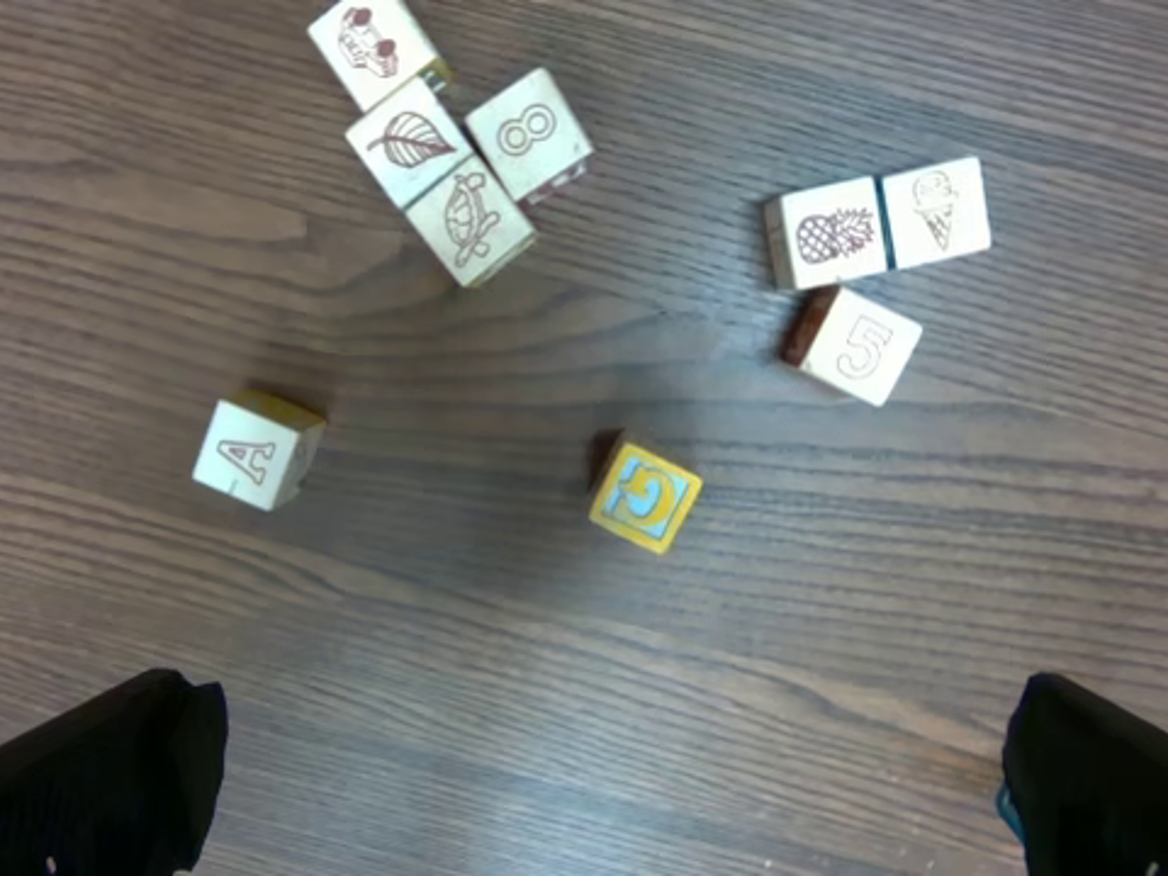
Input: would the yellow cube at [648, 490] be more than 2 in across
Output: no
